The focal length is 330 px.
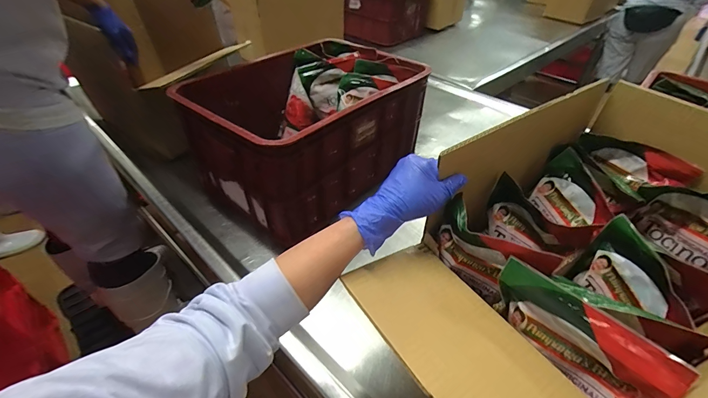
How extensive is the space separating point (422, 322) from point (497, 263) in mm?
128

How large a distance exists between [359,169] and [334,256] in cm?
42.7

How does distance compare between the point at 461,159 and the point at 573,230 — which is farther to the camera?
the point at 573,230

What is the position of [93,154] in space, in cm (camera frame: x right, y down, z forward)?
(-54.4, -9.3, 69.0)

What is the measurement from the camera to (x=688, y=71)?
1.594 meters

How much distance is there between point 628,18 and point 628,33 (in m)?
0.092

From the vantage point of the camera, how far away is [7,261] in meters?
1.694

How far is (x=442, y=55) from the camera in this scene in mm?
1748

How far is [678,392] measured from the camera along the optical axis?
0.852 ft

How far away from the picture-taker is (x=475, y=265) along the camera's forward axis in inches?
15.86

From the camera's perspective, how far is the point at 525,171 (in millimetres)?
537

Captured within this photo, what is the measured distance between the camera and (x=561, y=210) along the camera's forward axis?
19.95 inches

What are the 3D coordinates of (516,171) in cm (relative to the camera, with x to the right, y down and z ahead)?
(25.0, -4.3, 51.0)

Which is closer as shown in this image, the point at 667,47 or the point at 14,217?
the point at 14,217

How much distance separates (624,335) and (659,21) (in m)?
2.598

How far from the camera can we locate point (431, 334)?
32.4 cm

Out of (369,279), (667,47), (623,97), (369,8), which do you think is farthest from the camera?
(667,47)

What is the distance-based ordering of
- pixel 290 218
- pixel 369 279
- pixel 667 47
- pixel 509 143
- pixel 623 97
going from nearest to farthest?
pixel 369 279
pixel 509 143
pixel 623 97
pixel 290 218
pixel 667 47

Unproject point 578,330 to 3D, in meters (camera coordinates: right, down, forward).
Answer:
(0.214, 0.126, 0.316)

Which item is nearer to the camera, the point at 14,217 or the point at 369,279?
the point at 369,279

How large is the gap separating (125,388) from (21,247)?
217.2 cm

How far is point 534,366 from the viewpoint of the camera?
1.047 feet

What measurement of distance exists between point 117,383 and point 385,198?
0.274m
